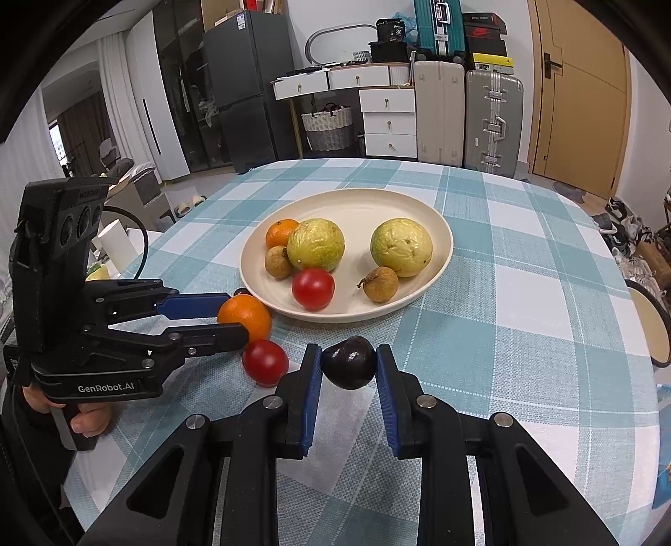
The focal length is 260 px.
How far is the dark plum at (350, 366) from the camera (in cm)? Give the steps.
Real size: about 2.4 cm
Edge pixels: (339, 342), (361, 387)
Apparent size = sqrt((361 - 339)^2 + (387 - 342)^2) = 50 px
Distance from the camera = focal length * real size / apparent size = 260 * 2.4 / 50 = 12.5 cm
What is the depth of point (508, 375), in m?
0.15
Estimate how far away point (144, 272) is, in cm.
30.5
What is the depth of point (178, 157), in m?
2.41
